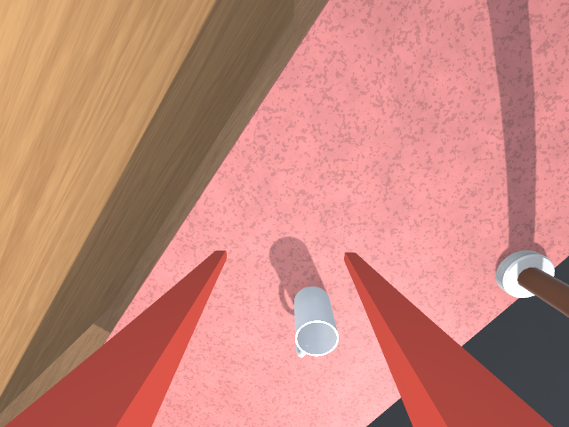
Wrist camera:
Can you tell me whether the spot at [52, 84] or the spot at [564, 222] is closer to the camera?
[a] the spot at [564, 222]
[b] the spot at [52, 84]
[b]
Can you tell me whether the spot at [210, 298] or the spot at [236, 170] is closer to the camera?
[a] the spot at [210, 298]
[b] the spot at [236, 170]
[b]
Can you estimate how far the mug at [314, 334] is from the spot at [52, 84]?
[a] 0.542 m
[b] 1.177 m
[a]
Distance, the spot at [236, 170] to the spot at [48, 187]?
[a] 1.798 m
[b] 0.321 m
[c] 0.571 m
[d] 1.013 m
[b]
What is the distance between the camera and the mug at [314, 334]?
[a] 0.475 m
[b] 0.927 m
[a]
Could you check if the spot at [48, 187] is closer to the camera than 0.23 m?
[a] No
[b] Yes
[a]
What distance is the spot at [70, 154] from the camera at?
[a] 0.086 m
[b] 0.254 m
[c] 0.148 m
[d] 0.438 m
[d]
